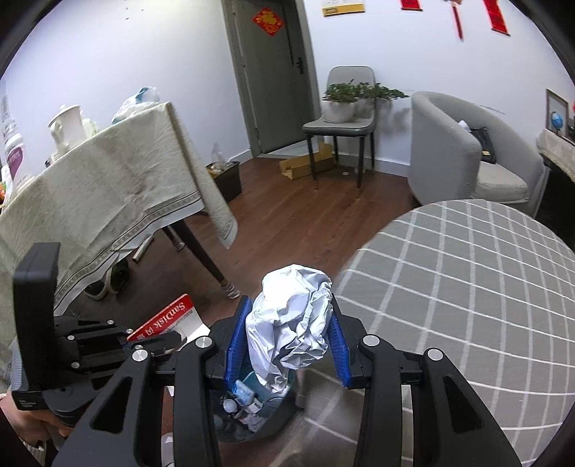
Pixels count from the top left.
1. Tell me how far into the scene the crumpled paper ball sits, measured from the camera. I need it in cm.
8.3 cm
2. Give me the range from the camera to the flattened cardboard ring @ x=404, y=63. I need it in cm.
There isn't a flattened cardboard ring in this view.
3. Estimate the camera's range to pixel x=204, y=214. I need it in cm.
140.2 cm
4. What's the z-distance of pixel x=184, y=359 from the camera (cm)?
6.5 cm
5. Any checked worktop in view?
yes
